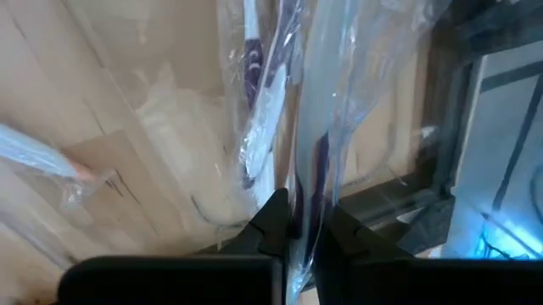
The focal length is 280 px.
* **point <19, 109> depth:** 12.6 cm
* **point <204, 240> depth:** 19.8 cm
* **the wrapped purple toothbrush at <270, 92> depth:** 14.0 cm
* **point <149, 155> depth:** 15.4 cm
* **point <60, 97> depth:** 12.7 cm
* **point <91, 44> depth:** 12.0 cm
